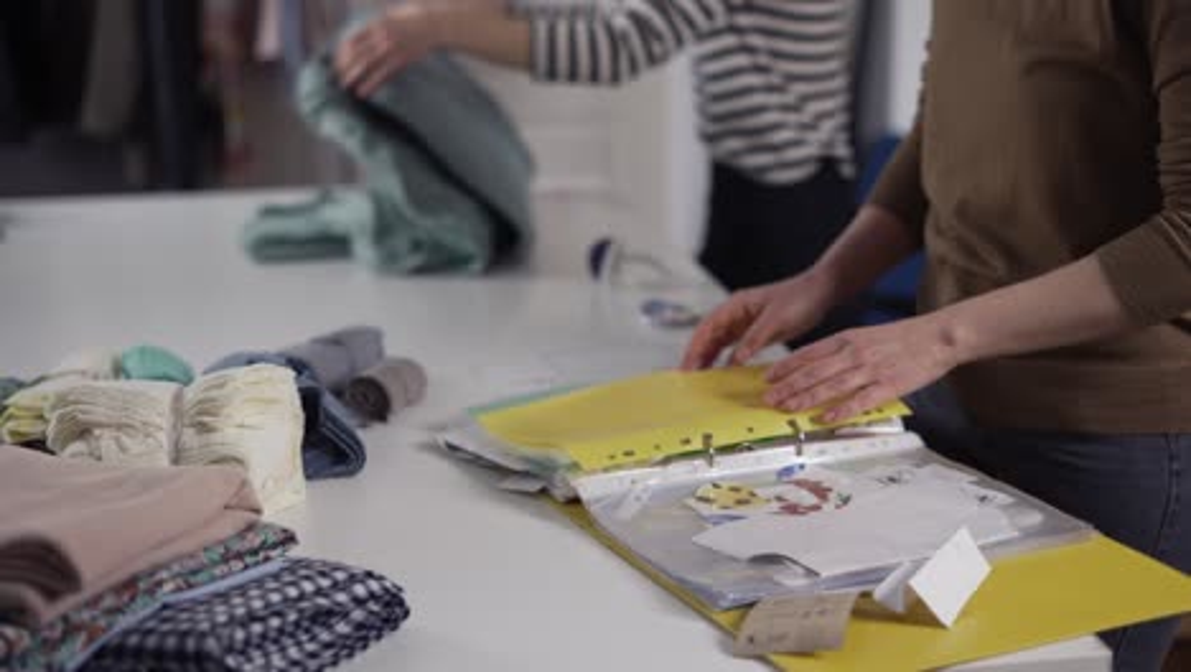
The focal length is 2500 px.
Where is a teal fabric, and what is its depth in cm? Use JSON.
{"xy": [408, 176], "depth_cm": 280.9}
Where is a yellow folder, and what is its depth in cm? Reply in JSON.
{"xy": [657, 418], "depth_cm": 202.6}
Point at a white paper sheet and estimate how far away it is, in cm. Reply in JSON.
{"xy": [863, 530], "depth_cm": 181.7}
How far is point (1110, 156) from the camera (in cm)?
198.1
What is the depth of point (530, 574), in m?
1.820
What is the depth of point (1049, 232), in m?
2.014
